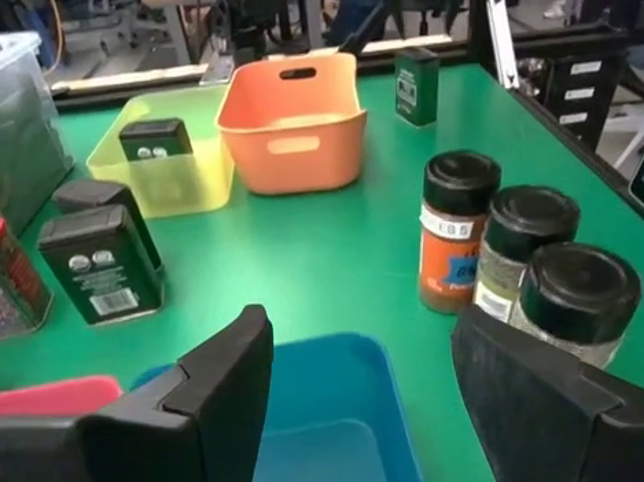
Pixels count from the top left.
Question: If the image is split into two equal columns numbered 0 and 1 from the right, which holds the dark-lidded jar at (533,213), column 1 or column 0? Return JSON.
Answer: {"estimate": "column 0"}

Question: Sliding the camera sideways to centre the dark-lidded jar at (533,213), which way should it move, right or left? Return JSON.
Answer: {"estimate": "right"}

